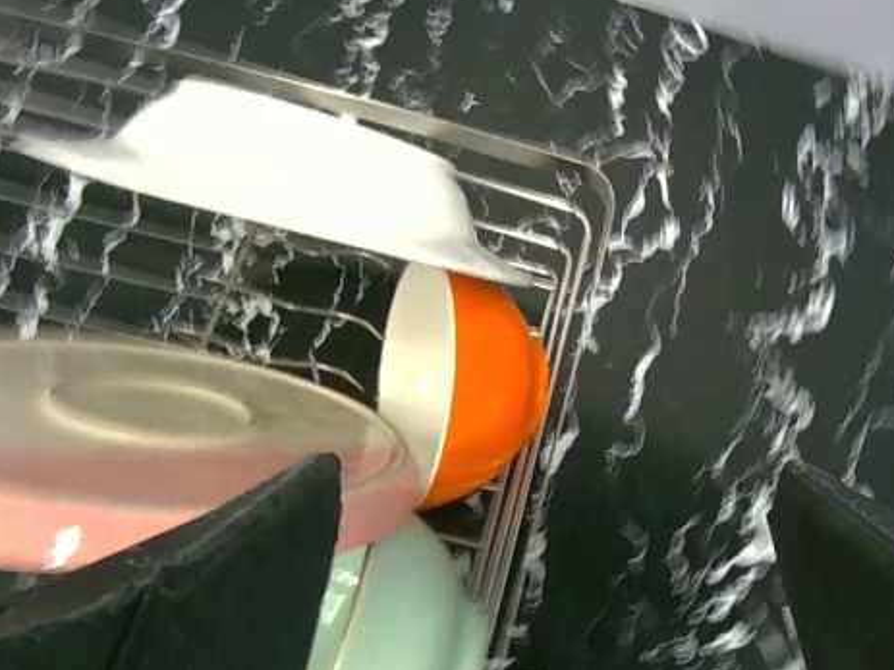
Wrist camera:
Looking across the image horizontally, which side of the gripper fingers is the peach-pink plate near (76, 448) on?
Left.
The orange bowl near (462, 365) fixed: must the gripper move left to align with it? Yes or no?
Yes.
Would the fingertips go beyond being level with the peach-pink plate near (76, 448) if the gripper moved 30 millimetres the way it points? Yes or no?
No.
